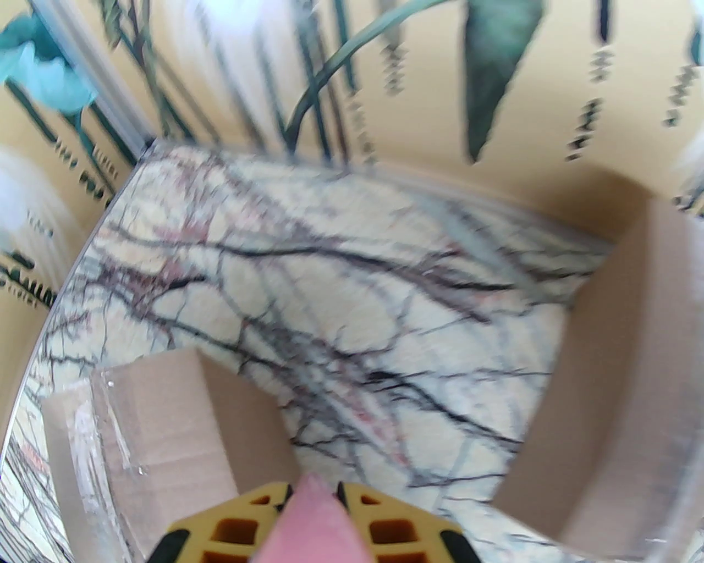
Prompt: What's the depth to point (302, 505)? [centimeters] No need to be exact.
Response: Approx. 7cm.

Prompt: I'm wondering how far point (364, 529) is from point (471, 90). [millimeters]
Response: Approx. 337mm.

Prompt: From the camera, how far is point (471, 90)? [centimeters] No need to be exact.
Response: Approx. 28cm.

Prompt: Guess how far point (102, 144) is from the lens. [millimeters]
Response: Approx. 496mm.

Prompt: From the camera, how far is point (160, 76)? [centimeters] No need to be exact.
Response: Approx. 41cm.

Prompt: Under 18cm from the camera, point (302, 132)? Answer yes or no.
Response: No.

